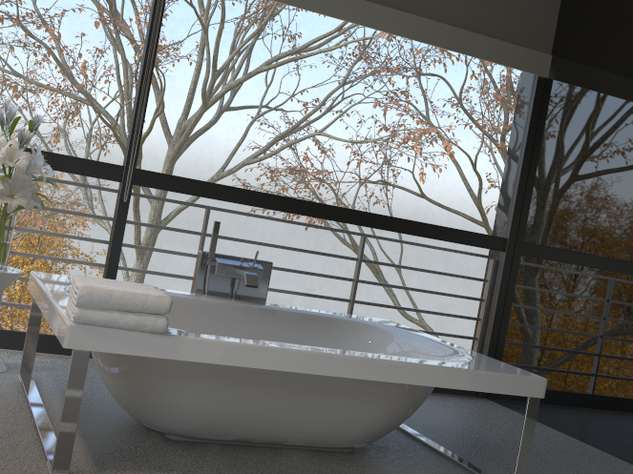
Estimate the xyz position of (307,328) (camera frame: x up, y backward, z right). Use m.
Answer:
(-0.46, -4.31, -0.04)

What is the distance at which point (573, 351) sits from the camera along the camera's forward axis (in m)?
5.08

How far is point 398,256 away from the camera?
23.7 feet

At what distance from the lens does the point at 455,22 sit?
5371 mm

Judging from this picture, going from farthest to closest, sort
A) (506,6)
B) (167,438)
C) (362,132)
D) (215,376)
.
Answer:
(362,132) → (506,6) → (167,438) → (215,376)

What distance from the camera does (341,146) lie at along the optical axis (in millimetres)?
6934

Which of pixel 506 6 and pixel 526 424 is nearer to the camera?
pixel 526 424

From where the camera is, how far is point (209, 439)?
3450mm

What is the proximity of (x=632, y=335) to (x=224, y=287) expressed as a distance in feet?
7.33

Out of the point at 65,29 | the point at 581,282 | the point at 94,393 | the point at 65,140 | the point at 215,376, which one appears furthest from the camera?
the point at 65,140

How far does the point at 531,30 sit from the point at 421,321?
15.4 m

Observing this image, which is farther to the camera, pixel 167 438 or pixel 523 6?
pixel 523 6

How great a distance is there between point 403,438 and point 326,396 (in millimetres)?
945

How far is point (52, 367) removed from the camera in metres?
4.26

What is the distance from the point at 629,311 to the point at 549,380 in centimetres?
74

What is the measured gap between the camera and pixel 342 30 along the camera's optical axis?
1860 centimetres

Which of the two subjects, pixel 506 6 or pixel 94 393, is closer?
pixel 94 393

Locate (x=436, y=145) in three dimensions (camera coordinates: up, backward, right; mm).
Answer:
(806, -7477, 1054)

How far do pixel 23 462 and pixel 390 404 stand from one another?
148 cm

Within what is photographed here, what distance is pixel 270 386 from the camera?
129 inches

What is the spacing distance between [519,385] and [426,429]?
1107 mm

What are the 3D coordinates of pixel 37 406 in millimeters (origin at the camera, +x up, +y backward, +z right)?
(-696, -3435, -1142)

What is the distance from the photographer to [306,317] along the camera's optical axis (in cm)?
434
